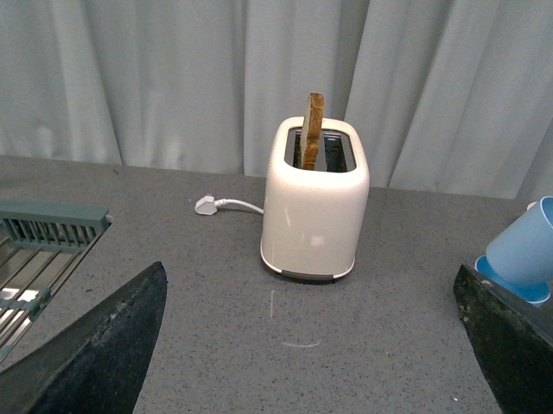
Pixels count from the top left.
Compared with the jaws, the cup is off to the right.
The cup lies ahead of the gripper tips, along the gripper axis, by 0.238 m.
